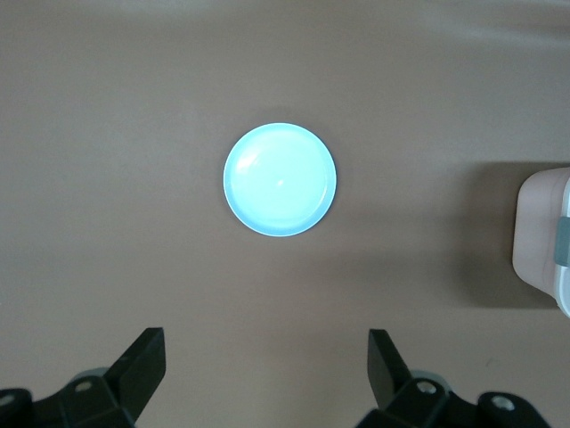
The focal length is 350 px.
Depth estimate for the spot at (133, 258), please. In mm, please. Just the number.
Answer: 602
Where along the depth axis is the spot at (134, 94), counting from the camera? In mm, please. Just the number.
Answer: 570
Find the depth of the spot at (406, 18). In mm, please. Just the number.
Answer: 559
